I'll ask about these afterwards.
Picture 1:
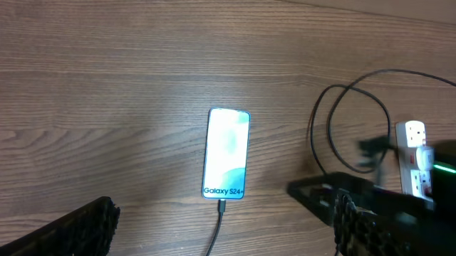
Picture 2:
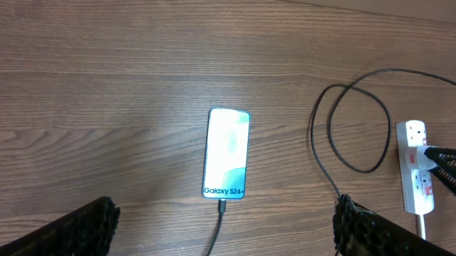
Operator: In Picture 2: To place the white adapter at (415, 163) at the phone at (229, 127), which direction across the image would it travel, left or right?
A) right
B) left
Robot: B
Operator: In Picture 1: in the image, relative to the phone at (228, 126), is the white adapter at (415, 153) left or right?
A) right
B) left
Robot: A
